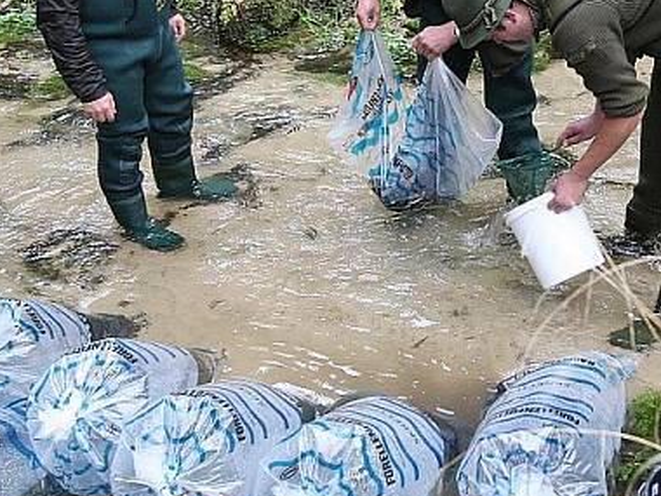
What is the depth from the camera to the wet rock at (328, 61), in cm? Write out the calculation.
Edges: (294, 66), (352, 54)
True size parallel to the image plane ~ 35.3 cm
Size in pixels = sqrt((352 - 294)**2 + (66 - 54)**2) = 59 px
Focal length ~ 1170 px
Depth = focal length * true size / size in pixels = 1170 * 35.3 / 59 = 700.0 cm
